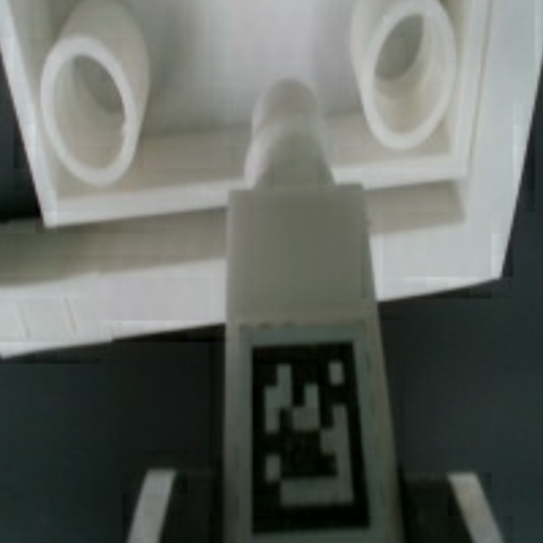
What's the camera depth reading for the spot at 9,199? No need to be exact. Reply in plain English.
20 centimeters.
How distant is the spot at 36,465 from the spot at 511,335? No need to be exact. Reply in plain English.
Best guess: 28 centimeters.
Of the spot at 58,316 and the spot at 33,44, which sits deeper in the scene? Reply in plain English.
Probably the spot at 58,316.
How far away does the spot at 210,367 sit from the point where this was shot? No need to be exact. Reply in plain English.
24 centimeters or so.
